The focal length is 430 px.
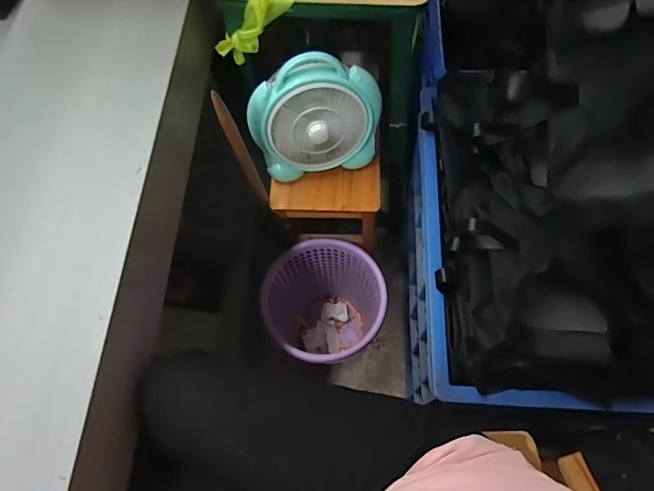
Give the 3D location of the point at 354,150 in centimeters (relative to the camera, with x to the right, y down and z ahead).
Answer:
(5.3, -18.5, 85.2)

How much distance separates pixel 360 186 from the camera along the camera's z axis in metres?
0.88

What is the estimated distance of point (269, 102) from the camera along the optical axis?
741 mm

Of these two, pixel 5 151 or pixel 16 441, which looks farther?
pixel 5 151

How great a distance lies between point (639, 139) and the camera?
0.43 meters

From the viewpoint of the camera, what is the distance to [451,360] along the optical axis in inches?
27.06

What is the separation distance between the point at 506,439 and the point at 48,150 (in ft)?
2.36

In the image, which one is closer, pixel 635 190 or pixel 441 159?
pixel 635 190

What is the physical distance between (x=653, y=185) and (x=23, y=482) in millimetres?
666

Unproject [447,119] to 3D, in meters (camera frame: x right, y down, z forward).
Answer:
(0.216, -0.224, 0.777)

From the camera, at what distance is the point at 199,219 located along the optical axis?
958mm

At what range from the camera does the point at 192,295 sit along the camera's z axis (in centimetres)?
97.1

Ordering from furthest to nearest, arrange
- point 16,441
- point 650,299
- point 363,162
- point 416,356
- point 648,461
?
point 416,356 → point 363,162 → point 648,461 → point 650,299 → point 16,441

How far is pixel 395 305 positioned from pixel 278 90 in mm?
663

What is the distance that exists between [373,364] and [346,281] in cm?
22.7

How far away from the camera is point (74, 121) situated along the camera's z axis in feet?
1.98

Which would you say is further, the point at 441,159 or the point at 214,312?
the point at 214,312

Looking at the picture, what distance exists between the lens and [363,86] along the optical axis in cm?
74.7

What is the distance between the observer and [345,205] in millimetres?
870

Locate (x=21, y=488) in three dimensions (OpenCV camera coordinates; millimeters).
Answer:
(-282, 225, 402)

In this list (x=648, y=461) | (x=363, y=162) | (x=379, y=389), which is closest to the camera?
(x=648, y=461)

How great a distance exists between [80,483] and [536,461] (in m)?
0.52

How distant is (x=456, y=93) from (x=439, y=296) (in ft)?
1.30
